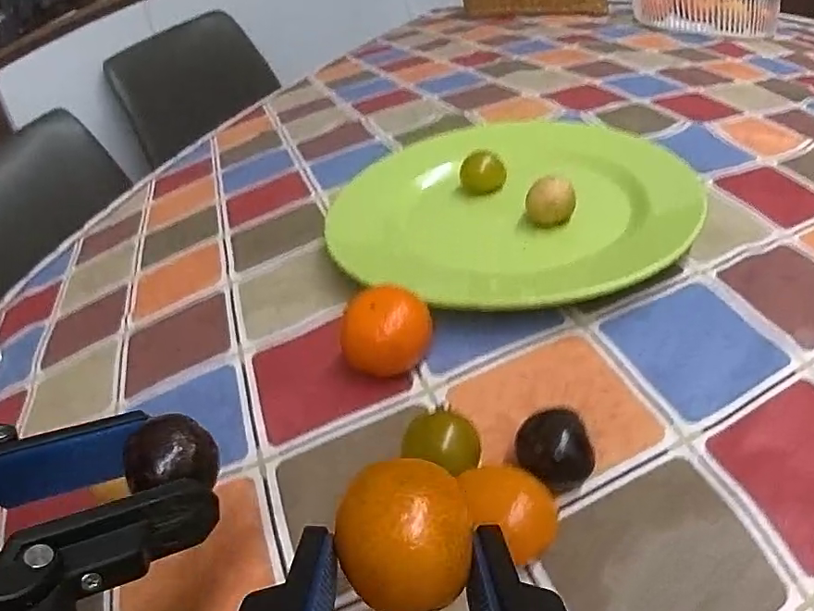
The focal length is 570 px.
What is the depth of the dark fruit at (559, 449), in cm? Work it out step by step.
Physical size ≈ 2.9 cm
Opposite edges: (523, 422), (592, 473)
Apparent size = √((592 - 523)² + (473 - 422)²) = 86 px
Depth = focal length · physical size / apparent size = 570 · 2.9 / 86 = 19.2 cm
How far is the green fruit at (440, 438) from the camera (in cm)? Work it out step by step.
Physical size ≈ 2.7 cm
Opposite edges: (408, 426), (481, 453)
Apparent size = √((481 - 408)² + (453 - 426)²) = 78 px
Depth = focal length · physical size / apparent size = 570 · 2.7 / 78 = 19.7 cm
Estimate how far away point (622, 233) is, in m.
0.284
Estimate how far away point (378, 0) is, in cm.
163.2
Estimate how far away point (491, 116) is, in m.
0.465
